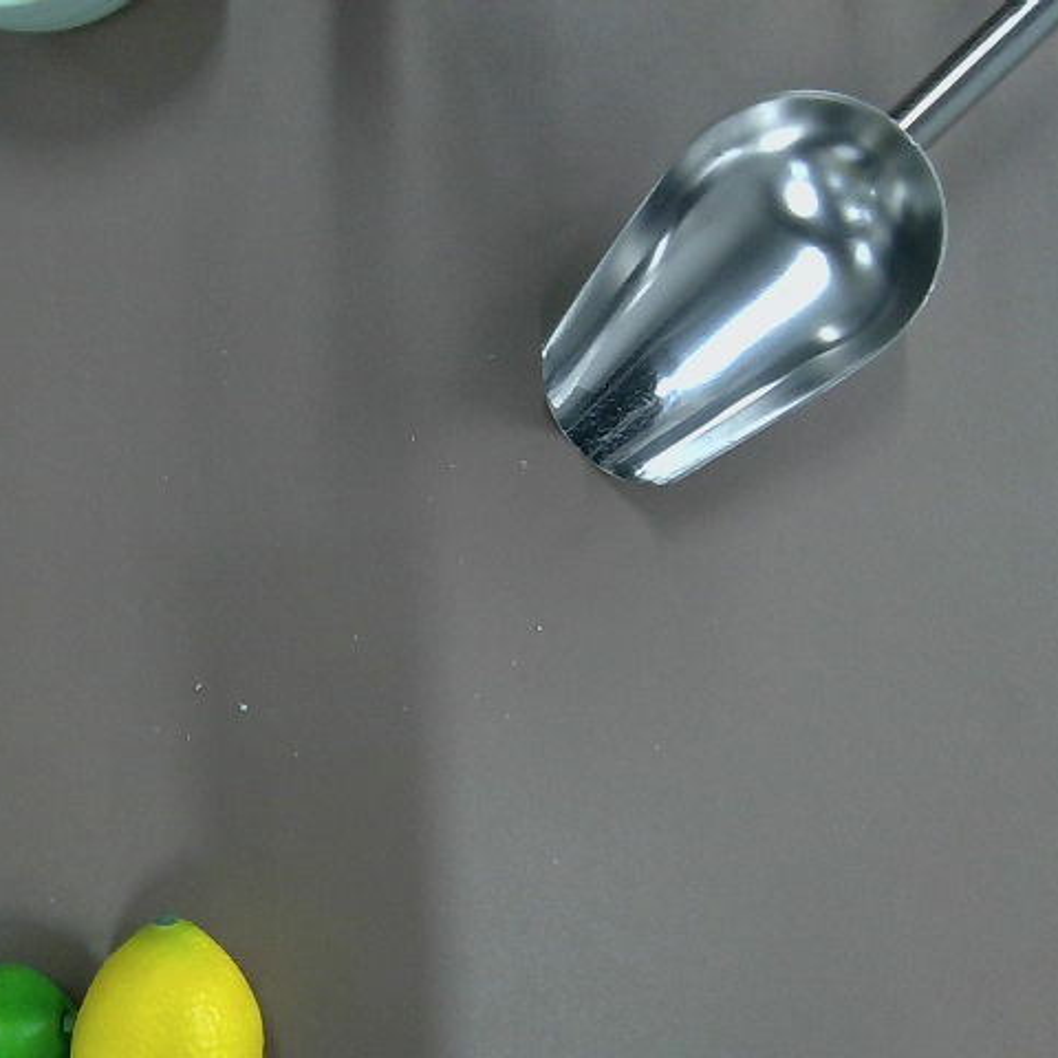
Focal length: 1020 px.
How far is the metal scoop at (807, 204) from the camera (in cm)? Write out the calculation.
Physical size ≈ 9.5 cm
Opposite edges: (716, 123), (920, 306)
Apparent size = √((920 − 716)² + (306 − 123)²) = 274 px
Distance from the camera = focal length × physical size ÷ apparent size = 1020 × 9.5 ÷ 274 = 35.4 cm
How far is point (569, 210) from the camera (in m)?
0.40
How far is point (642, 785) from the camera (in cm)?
38.4
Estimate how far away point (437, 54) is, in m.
0.40
